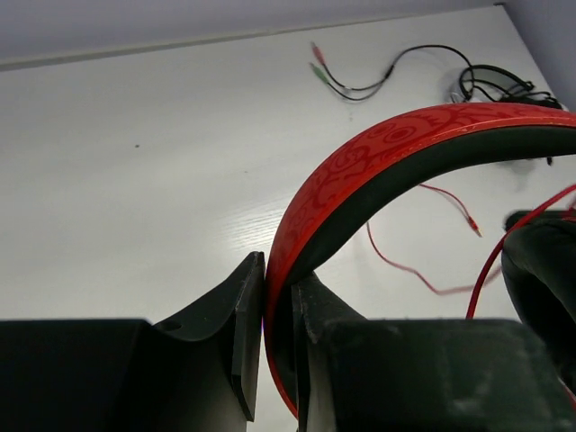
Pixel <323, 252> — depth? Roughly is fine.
~11 centimeters
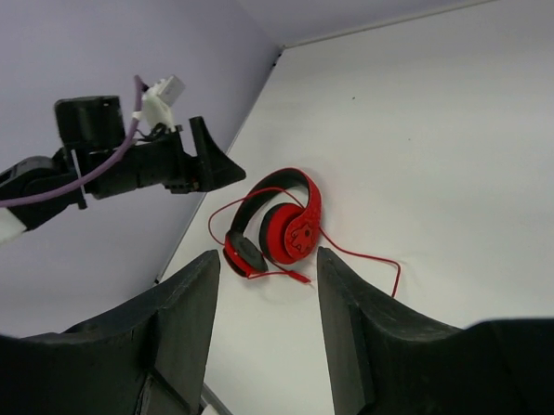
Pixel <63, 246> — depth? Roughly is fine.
~74 centimeters
